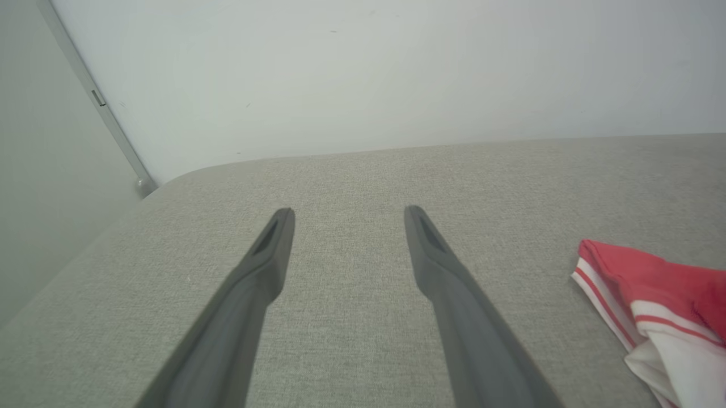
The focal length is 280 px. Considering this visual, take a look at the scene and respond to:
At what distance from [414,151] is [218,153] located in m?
0.514

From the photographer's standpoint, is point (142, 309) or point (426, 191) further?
point (426, 191)

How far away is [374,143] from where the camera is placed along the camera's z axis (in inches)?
24.71

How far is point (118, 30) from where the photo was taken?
53.3cm

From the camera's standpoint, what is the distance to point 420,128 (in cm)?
59.9

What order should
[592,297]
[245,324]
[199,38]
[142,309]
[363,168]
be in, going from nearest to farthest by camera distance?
[245,324]
[592,297]
[142,309]
[363,168]
[199,38]

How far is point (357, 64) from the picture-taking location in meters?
0.537

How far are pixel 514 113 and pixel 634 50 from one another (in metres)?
0.226

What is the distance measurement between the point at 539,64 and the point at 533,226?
0.418 meters

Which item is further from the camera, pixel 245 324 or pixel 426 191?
pixel 426 191

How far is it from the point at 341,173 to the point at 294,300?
202 millimetres

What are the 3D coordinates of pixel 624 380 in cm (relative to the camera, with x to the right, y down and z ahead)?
(14.9, 10.6, 14.7)

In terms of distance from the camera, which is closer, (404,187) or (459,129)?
(404,187)

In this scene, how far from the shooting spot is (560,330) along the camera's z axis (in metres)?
0.173

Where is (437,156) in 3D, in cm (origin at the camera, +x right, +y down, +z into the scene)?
(10.7, -5.4, 39.8)

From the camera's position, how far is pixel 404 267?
227mm

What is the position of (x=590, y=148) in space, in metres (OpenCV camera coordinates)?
(0.307, -0.062, 0.365)

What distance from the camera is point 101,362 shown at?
190 mm

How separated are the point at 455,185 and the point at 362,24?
14.40 inches

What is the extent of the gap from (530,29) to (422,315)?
0.538 metres

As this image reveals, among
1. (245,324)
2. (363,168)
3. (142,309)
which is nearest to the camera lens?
(245,324)

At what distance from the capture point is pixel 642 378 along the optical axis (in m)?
0.146

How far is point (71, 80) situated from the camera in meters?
0.547
